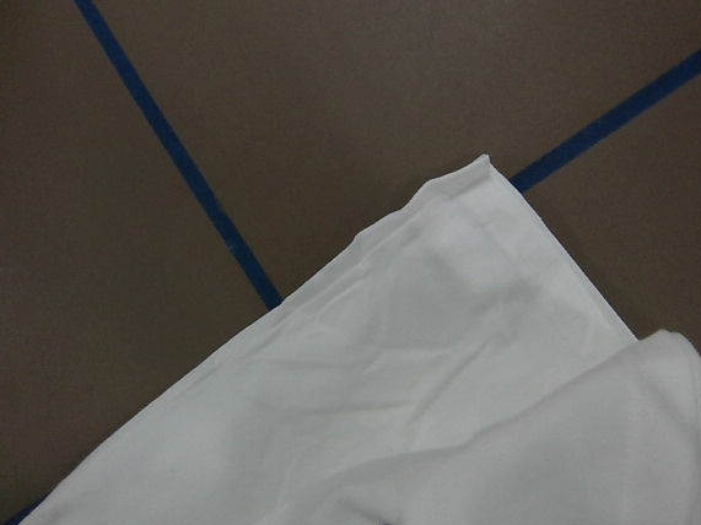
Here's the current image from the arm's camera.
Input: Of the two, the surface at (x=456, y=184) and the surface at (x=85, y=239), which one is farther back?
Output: The surface at (x=85, y=239).
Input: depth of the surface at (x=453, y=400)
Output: Roughly 285 mm.
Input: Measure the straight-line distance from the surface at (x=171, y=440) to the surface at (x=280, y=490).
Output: Roughly 66 mm.
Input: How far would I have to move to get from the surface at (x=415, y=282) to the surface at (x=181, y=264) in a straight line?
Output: Roughly 133 mm.
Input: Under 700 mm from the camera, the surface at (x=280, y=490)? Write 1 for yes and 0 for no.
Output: 1
